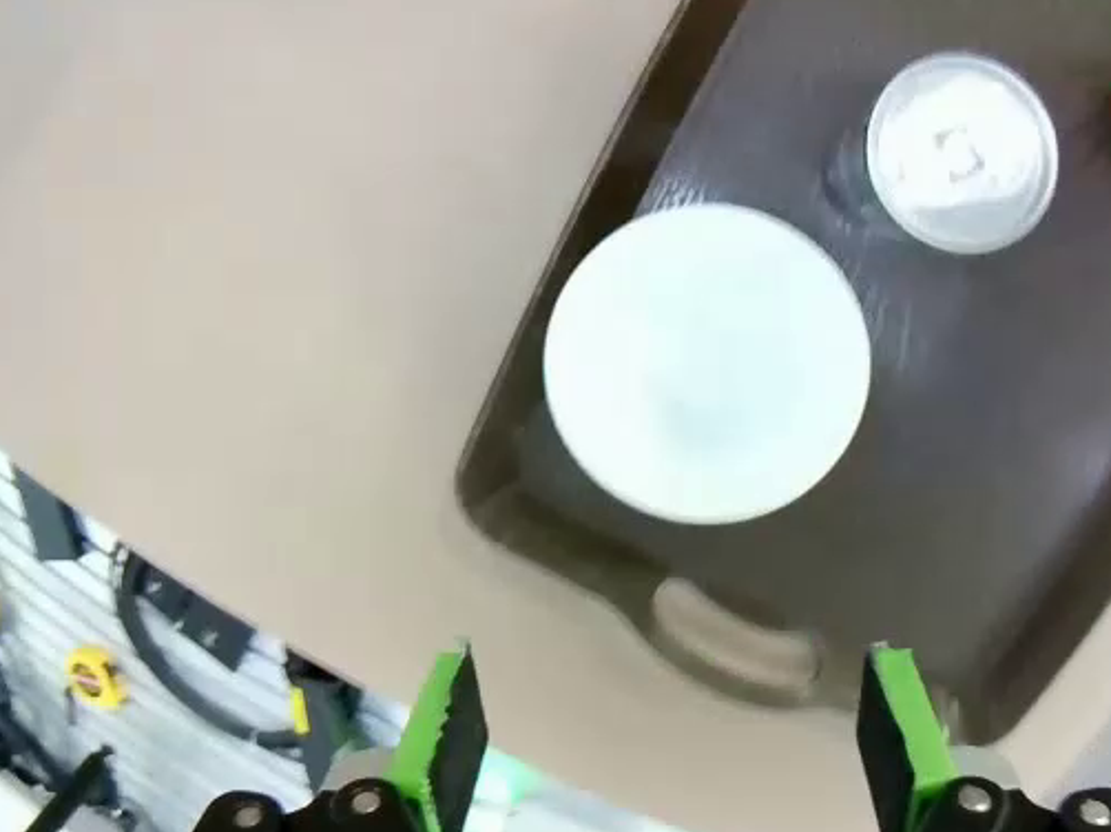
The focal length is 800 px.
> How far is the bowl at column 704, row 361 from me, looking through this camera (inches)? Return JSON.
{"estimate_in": 10.9}
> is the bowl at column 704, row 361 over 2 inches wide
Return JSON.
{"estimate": true}
